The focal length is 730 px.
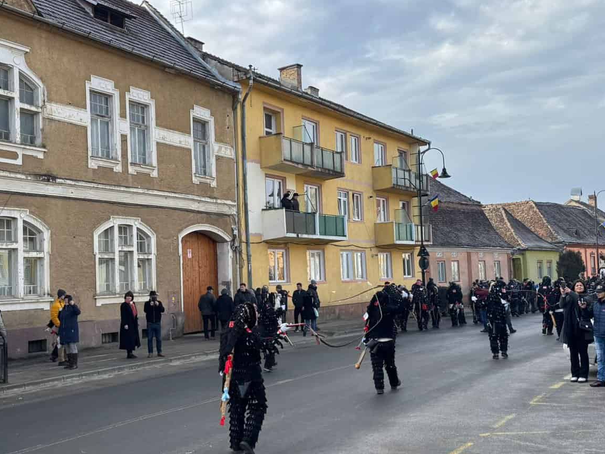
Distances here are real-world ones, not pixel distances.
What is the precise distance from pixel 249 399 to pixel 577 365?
7.58 m

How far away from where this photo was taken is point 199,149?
84.0 feet

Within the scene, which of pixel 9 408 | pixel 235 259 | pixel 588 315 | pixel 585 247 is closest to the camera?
pixel 9 408

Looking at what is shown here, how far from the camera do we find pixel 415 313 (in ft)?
93.3

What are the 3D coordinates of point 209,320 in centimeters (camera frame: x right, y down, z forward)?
(-296, 296, 2307)

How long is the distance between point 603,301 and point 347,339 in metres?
12.3

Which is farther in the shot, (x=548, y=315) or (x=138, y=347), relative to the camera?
(x=548, y=315)

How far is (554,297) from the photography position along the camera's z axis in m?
25.0

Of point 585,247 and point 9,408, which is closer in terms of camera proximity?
point 9,408

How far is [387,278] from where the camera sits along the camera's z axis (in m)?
39.3

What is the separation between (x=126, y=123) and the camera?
21.9 m

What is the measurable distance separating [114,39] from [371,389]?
1473 cm

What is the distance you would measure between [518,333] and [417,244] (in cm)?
1646

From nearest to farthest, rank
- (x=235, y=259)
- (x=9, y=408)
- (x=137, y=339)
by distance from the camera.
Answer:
(x=9, y=408)
(x=137, y=339)
(x=235, y=259)

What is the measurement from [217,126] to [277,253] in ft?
20.6

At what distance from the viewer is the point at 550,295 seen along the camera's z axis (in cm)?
2497

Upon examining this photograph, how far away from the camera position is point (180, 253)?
23.7 metres

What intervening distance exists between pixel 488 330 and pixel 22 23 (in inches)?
554

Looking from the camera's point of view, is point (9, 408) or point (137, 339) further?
point (137, 339)

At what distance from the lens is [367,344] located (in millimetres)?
11966

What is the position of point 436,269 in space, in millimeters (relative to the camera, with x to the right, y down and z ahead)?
(7974, 2556, 45432)

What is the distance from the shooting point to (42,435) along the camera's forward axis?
9075 millimetres

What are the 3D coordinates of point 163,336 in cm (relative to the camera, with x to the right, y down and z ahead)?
(-435, 341, 2263)
